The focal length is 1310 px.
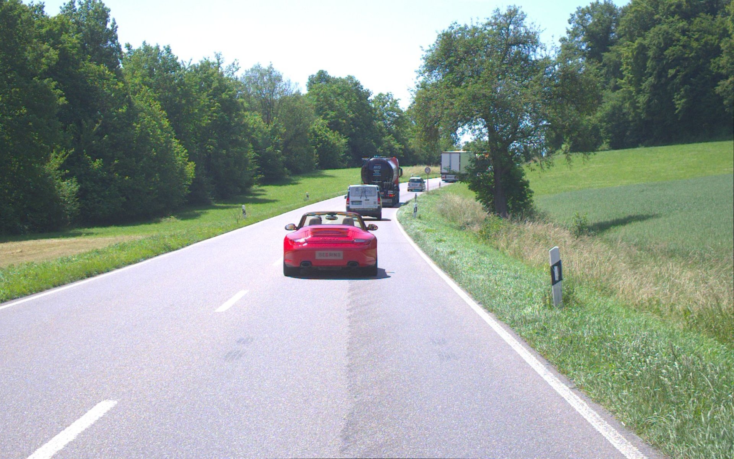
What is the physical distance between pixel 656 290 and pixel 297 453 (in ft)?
60.4

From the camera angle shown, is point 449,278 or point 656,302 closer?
point 656,302

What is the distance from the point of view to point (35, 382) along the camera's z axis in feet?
36.9

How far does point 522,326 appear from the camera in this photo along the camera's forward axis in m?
15.9

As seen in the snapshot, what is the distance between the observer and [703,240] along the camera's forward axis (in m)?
45.5

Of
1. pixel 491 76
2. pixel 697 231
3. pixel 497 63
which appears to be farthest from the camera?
pixel 491 76

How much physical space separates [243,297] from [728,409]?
12.8 metres

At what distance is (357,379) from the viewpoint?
37.2 ft

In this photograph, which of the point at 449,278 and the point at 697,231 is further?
the point at 697,231

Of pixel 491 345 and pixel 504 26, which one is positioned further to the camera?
pixel 504 26

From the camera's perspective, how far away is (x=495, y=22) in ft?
220

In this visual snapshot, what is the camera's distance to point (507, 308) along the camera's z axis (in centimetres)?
1783

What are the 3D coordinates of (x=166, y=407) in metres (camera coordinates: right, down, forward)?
(-1.47, 1.34, 9.67)

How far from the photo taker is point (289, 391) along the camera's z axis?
35.1ft

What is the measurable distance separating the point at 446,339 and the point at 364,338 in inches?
36.2

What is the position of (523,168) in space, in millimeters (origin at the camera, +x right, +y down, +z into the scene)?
(7994, -2825, 65945)

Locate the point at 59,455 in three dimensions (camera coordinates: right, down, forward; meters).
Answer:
(-1.83, 1.38, 7.87)

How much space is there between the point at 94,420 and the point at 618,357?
478 centimetres

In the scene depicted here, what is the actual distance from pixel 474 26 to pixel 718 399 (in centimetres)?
5903

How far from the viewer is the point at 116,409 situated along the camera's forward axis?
9654 millimetres

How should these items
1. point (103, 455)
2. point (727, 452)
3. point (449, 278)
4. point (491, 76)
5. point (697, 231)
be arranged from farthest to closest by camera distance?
point (491, 76) → point (697, 231) → point (449, 278) → point (103, 455) → point (727, 452)

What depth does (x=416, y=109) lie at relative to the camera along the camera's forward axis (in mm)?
65949

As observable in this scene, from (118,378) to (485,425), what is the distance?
12.3 ft
